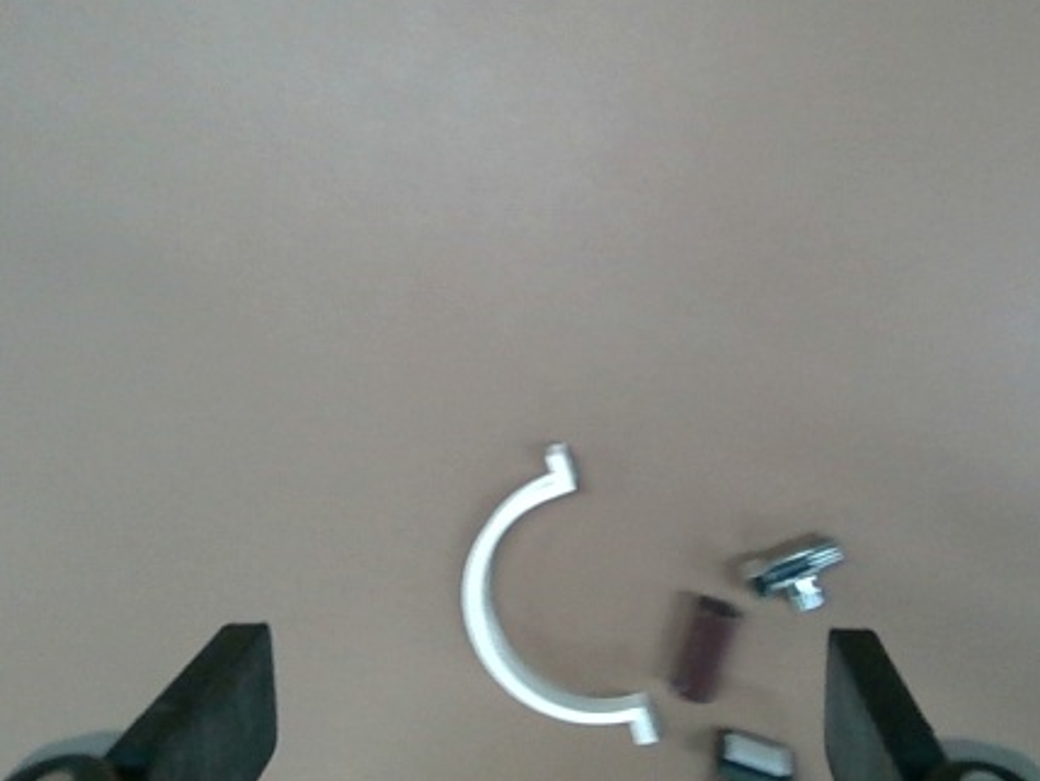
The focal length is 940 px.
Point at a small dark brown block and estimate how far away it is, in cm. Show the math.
Pixel: (701, 639)
Opposite edges: (688, 700), (719, 600)
Size in the image = √((719 - 688)² + (700 - 600)²) = 105 px
Physical size ≈ 6.5 cm
Depth = focal length × physical size / size in the image = 940 × 6.5 / 105 = 58.2 cm
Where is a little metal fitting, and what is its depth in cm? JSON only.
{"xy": [796, 573], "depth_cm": 58.9}
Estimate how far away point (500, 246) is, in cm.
60.4
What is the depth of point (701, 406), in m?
0.603
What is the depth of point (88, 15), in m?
0.612
